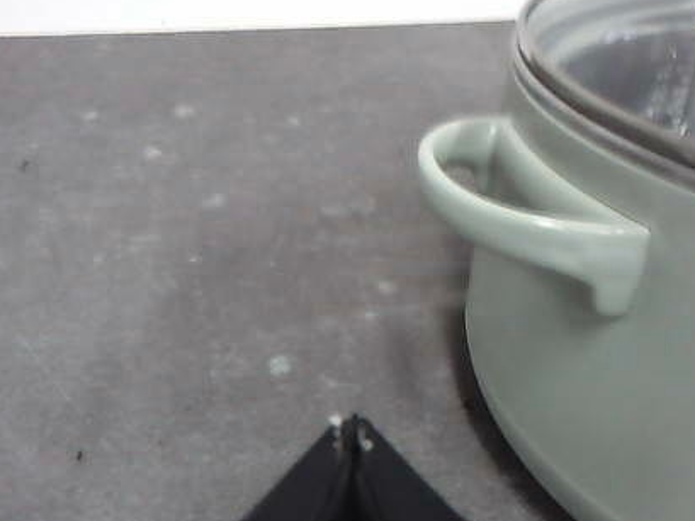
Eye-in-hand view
Input: Distance of point (344, 487) from the lens?
(A) 53 millimeters (B) 107 millimeters (C) 27 millimeters (D) 214 millimeters
Output: B
Input: Need the closer of point (384, 270) and the steamer handle near (524, 214) to the camera.
(A) the steamer handle near (524, 214) (B) point (384, 270)
Output: A
Input: In this image, which is closer: point (28, 414) or point (345, 14)?
(A) point (345, 14) (B) point (28, 414)
Output: B
Input: Distance from camera: which is greater, point (656, 469) or point (254, 246)?
(A) point (656, 469) (B) point (254, 246)
Output: B
Input: Would point (512, 386) be more than 380 millimeters from the camera in this shot?
(A) No (B) Yes
Output: A
